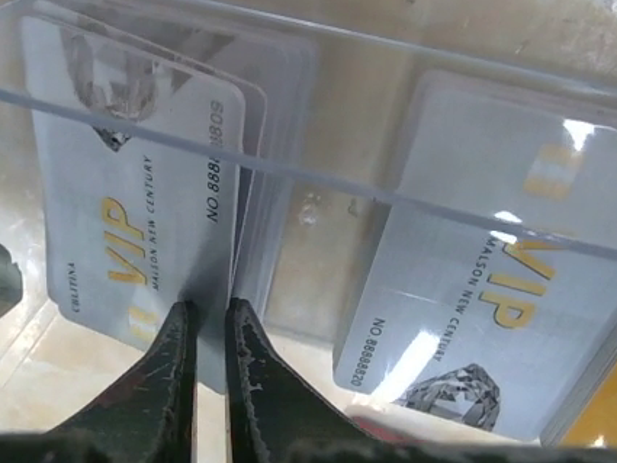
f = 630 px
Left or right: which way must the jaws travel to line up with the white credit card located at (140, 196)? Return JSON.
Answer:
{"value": "left"}
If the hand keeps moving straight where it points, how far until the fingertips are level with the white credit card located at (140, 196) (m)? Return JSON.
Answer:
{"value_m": 0.012}
